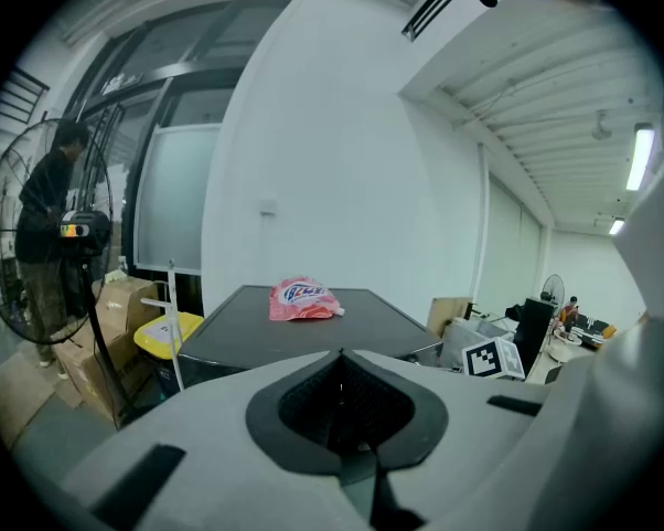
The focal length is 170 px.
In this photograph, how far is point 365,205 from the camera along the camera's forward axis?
3.356ft

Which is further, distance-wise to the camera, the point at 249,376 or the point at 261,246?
the point at 261,246

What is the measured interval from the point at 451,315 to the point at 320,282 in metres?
1.313

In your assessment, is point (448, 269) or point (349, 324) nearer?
point (349, 324)

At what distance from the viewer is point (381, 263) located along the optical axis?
1113 mm

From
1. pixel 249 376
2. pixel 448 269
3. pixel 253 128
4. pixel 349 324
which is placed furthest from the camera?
pixel 448 269

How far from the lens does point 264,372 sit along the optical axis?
0.251 ft

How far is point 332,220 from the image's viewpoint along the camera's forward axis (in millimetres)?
988

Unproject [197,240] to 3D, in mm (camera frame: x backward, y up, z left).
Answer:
(-1062, 194, 1014)

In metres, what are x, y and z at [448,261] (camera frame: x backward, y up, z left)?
(-1.282, 0.040, -1.016)

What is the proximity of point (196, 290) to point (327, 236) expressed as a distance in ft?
3.688

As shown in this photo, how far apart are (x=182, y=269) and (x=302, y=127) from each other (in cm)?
135.2

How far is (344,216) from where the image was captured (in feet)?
3.287

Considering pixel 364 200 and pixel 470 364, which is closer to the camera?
pixel 470 364

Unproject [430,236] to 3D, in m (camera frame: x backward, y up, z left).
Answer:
(-1.189, 0.228, -0.776)

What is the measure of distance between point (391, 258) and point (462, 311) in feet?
3.487

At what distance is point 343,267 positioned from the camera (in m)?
1.051

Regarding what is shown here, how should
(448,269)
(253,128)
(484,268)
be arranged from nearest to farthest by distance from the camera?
(253,128) → (448,269) → (484,268)

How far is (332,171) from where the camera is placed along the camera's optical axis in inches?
37.06

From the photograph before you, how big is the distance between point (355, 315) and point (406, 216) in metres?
0.912

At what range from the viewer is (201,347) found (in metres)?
0.258

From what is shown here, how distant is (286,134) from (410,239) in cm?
108.6

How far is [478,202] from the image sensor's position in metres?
1.307
